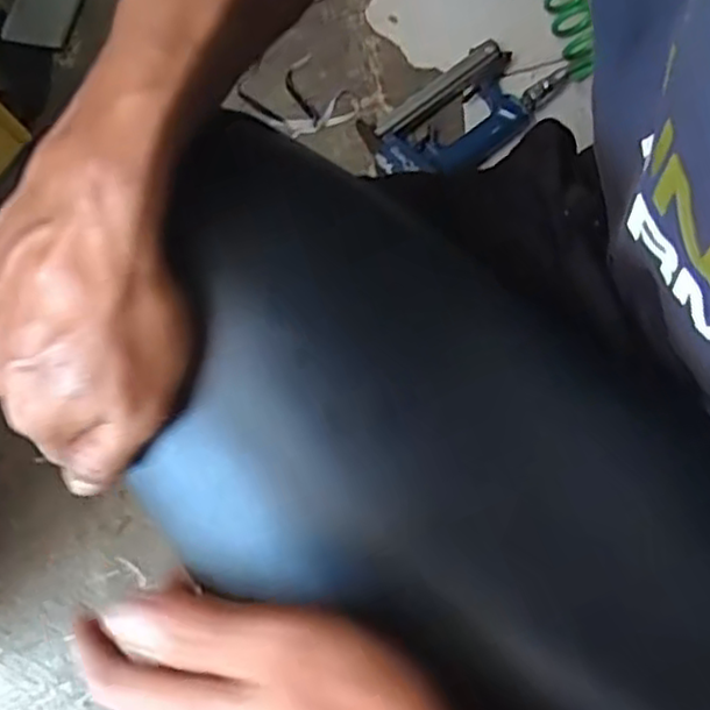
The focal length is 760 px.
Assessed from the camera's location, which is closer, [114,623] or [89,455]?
[114,623]

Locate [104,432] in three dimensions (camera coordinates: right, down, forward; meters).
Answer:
(-0.098, 0.030, 0.299)

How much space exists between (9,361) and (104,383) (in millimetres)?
40

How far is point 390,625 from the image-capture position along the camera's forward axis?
0.29m

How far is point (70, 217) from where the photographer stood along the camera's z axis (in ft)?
0.90

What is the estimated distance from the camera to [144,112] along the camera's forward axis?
273 mm

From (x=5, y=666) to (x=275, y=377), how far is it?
1.897 feet

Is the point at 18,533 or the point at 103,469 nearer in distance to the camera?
the point at 103,469

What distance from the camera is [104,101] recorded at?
0.916 ft

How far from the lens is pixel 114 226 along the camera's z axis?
10.76 inches

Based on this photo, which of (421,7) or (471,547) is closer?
(471,547)

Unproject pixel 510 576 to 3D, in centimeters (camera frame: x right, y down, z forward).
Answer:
(6.5, 9.3, 31.4)

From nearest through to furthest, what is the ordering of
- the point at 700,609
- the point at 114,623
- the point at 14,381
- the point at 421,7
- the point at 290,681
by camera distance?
1. the point at 290,681
2. the point at 114,623
3. the point at 14,381
4. the point at 700,609
5. the point at 421,7

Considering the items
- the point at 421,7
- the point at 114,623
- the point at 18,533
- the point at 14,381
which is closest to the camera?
the point at 114,623

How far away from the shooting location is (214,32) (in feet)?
0.94

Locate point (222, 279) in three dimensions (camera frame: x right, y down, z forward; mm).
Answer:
(-54, -30, 310)

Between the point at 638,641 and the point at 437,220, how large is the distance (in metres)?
0.25

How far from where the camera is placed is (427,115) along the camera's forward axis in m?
0.85

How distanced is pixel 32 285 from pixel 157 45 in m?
0.10

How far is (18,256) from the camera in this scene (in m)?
0.28

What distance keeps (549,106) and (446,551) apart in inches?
26.34

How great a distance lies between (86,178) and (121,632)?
0.522 feet

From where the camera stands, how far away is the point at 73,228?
0.902 feet
